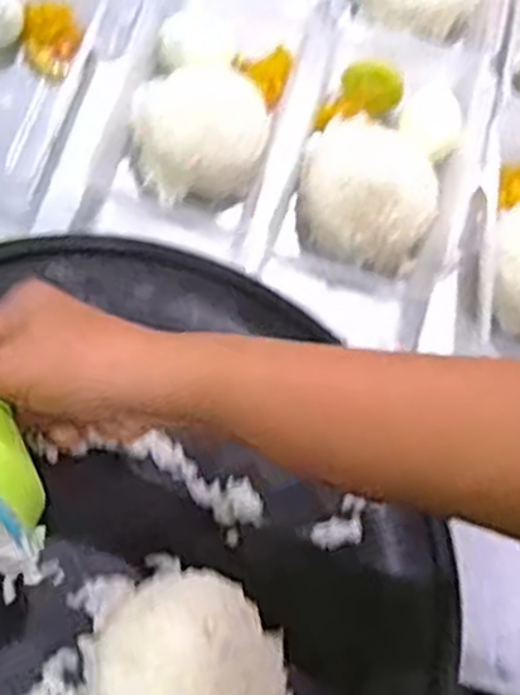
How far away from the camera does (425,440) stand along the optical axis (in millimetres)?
354

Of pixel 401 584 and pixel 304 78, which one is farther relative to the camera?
pixel 304 78

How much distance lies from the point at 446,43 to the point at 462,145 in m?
0.090

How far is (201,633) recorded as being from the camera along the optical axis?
15.26 inches

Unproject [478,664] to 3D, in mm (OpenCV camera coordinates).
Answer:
(121, 174, 520)

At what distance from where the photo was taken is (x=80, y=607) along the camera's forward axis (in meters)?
0.424

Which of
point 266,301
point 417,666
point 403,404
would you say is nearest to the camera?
point 403,404

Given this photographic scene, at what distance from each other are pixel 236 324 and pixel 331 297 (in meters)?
0.069

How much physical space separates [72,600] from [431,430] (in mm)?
191

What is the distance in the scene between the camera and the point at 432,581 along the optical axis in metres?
0.486

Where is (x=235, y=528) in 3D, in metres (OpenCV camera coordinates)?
(-0.014, 0.094, 0.478)

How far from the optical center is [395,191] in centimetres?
53.7

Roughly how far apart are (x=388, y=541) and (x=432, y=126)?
0.883ft

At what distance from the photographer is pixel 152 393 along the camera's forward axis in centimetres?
37.4

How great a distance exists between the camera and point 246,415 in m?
0.369

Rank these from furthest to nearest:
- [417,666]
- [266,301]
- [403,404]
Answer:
[266,301] > [417,666] > [403,404]

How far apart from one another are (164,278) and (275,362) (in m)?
0.187

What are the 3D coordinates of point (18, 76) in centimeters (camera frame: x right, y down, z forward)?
(-16.5, -18.5, 57.9)

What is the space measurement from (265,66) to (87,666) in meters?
0.390

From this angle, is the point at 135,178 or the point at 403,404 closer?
the point at 403,404

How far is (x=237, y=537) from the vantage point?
477mm

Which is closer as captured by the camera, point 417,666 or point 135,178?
point 417,666

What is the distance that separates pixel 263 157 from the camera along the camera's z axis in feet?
1.846
